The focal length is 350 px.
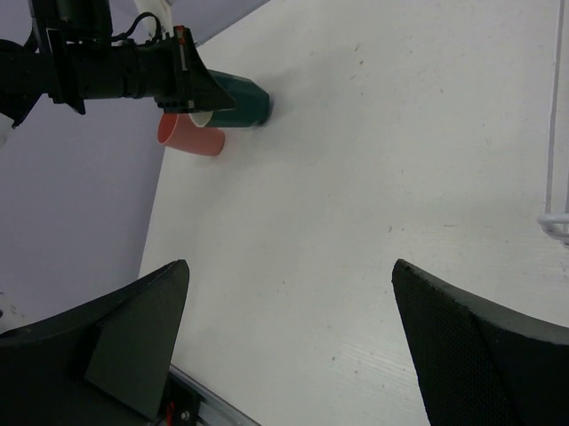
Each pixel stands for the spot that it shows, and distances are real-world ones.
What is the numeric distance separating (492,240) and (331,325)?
0.198 metres

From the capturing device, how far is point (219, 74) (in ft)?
1.638

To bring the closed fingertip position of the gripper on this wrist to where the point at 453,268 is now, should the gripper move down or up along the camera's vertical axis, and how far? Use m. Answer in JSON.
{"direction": "down", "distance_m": 0.029}

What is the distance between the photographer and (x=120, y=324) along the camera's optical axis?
9.1 cm

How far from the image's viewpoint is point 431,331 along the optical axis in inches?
4.21

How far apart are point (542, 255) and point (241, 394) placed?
0.411m

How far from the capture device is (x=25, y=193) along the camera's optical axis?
0.700m

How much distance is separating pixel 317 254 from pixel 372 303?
99 mm

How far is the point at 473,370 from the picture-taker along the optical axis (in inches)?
3.23

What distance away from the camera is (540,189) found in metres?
0.290

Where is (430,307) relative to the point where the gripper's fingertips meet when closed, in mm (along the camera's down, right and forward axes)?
(10, 44, -42)

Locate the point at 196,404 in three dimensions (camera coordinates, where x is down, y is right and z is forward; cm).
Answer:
(29.5, -15.1, 54.9)

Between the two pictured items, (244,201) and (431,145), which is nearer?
(431,145)

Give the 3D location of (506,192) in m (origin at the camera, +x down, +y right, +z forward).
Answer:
(-0.023, 0.191, 0.307)

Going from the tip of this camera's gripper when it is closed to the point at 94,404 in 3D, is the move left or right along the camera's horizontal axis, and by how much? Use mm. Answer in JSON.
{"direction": "left", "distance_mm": 44}

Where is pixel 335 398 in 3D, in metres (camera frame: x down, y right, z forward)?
(0.199, 0.049, 0.385)

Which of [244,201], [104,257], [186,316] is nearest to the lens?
[244,201]

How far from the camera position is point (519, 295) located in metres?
0.285

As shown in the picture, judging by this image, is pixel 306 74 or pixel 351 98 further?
pixel 306 74

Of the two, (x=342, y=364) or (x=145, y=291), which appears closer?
(x=145, y=291)

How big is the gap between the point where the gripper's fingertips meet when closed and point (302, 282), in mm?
312

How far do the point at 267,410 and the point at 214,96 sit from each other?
414 millimetres

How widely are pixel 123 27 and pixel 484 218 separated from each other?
2.946ft

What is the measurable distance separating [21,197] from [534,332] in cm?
86.4

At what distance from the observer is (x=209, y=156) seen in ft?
2.285

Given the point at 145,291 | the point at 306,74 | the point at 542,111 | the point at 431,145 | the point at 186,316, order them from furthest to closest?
the point at 186,316, the point at 306,74, the point at 431,145, the point at 542,111, the point at 145,291

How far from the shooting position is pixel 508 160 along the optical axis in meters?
0.311
